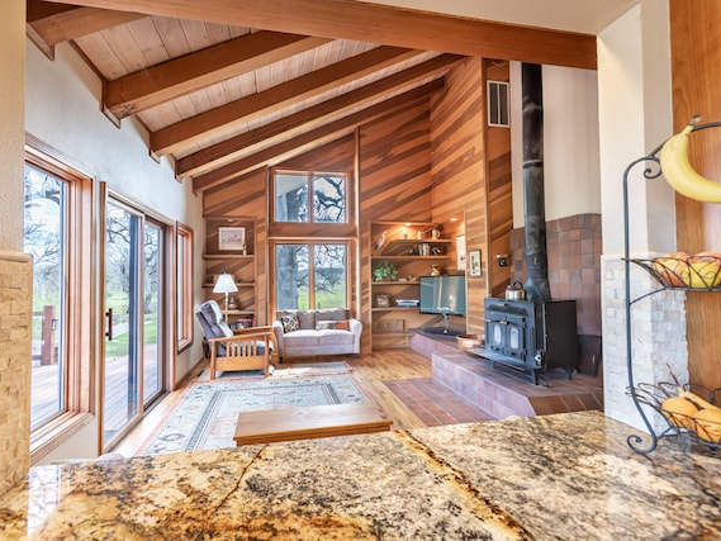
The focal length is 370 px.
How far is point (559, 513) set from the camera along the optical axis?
2.25 ft

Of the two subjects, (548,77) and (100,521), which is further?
(548,77)

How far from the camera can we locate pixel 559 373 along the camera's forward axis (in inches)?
144

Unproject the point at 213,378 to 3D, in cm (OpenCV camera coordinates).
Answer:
(-185, 135, 456)

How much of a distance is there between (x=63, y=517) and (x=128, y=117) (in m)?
3.05

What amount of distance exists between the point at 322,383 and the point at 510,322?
2.28 meters

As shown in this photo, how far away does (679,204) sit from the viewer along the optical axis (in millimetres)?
1210

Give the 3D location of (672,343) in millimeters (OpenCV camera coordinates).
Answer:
(969, 229, 1168)

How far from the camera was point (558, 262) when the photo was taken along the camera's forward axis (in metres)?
4.10

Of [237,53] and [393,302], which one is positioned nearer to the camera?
[237,53]

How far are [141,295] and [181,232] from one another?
5.95 feet

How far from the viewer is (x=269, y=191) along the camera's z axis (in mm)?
6320

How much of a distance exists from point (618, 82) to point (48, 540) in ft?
6.28

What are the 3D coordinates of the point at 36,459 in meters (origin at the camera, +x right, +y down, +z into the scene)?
(-1.63, 0.95, 1.81)

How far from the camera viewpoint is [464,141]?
18.2 feet

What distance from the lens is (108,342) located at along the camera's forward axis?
275cm

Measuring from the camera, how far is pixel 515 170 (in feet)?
16.4

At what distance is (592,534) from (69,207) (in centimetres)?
293

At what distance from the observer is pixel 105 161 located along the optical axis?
8.35 feet

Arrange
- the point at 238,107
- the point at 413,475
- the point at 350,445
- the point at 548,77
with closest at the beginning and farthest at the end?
the point at 413,475 → the point at 350,445 → the point at 238,107 → the point at 548,77

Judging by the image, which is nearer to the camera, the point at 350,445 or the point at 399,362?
the point at 350,445

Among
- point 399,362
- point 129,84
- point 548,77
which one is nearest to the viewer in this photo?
point 129,84

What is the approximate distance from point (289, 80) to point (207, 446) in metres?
3.41
